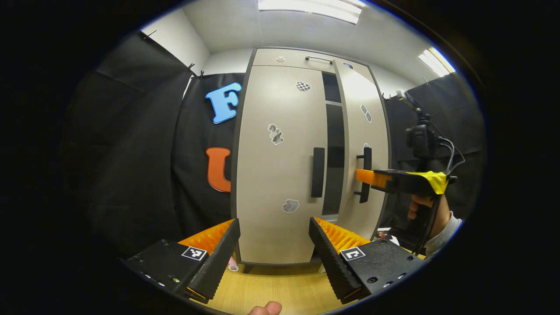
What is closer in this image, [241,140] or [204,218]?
[241,140]

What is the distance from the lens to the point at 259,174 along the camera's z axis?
0.348 meters

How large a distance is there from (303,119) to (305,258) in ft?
1.646

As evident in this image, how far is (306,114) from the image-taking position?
36.6cm

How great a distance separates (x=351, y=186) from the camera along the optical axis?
0.289 m

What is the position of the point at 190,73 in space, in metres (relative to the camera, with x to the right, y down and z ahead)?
(-0.632, -0.702, 0.667)

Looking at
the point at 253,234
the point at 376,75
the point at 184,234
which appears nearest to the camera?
the point at 253,234

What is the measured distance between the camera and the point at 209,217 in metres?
0.700

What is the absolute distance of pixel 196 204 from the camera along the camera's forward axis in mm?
683

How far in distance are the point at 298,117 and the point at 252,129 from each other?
0.427 feet

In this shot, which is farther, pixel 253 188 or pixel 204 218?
pixel 204 218

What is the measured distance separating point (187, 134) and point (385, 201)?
1020 millimetres

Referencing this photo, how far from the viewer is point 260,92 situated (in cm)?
35.6

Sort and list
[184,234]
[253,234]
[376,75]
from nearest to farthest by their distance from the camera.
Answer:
[253,234], [184,234], [376,75]

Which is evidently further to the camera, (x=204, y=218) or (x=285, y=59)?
(x=204, y=218)

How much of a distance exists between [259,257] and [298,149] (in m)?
0.396

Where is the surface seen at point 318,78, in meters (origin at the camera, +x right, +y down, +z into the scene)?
(0.131, -0.304, 0.378)

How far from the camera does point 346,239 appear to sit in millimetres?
87

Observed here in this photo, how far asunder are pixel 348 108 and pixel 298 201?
0.980 ft

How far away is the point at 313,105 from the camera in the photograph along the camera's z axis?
370mm

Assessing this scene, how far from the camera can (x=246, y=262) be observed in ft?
1.091

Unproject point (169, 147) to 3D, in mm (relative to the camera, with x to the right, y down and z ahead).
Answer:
(-612, -78, 609)

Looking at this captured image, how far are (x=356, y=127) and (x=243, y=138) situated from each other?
0.287 m
